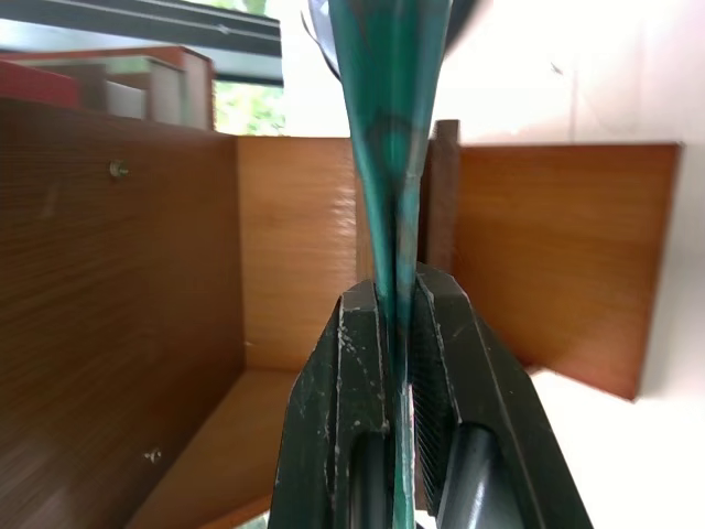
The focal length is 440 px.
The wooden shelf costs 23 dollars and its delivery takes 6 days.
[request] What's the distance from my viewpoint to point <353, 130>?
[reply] 0.075 m
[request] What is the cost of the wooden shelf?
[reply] 23 dollars
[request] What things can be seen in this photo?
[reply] A black gripper, a glossy green item, brown wooden panels, some books, a window and a pale wall are in view.
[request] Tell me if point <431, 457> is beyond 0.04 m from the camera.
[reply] yes
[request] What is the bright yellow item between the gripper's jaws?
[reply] It's green, not yellow.
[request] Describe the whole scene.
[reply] A black gripper is closed on a thin, glossy green item that fans out toward the top of the view. Behind it are brown wooden panels that look like part of a shelf or cabinet, with some books at the upper left. Bright light comes through a window, and a pale wall is on the right.
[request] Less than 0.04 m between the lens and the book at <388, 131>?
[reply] no
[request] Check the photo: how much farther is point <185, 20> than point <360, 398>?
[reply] 0.951 m
